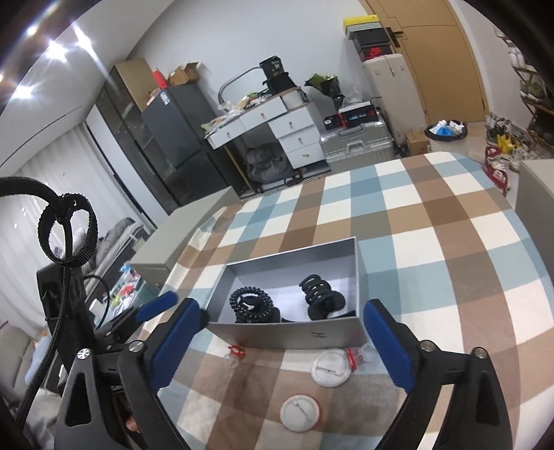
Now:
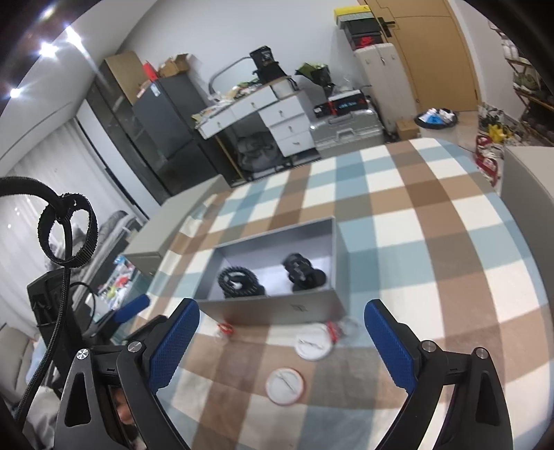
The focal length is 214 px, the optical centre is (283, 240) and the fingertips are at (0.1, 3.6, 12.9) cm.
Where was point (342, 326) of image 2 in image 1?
[362, 353]
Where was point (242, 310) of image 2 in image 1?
[255, 334]
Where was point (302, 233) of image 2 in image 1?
[321, 253]
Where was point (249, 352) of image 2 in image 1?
[262, 376]
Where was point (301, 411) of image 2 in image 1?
[316, 438]
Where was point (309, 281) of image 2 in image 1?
[326, 305]
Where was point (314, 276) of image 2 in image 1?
[333, 299]
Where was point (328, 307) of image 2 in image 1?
[348, 333]
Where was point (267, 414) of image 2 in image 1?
[280, 441]
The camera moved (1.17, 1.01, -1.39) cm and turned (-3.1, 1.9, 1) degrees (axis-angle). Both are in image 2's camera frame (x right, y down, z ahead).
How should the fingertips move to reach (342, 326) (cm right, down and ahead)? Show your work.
Match in image 1: (362, 353)
Lens distortion: too large to triangulate
Estimated depth ≈ 19.8 cm
Right of the camera ≈ 6.0 cm
Down from the camera ≈ 8.7 cm
From the fingertips = (right, down, depth) - fingertips = (6.0, 8.7, 19.8) - (0.1, 3.6, 12.9) = (5.9, 5.1, 6.9) cm
Would the fingertips close on that exact spot? no
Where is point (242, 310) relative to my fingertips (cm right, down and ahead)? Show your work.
Match in image 1: (255, 334)
Lens distortion: too large to triangulate
Estimated depth ≈ 22.0 cm
Right of the camera ≈ -4.4 cm
Down from the camera ≈ 7.6 cm
From the fingertips = (right, down, depth) - fingertips = (-4.4, 7.6, 22.0) - (0.1, 3.6, 12.9) = (-4.5, 4.0, 9.1) cm
Would the fingertips close on that exact spot? no
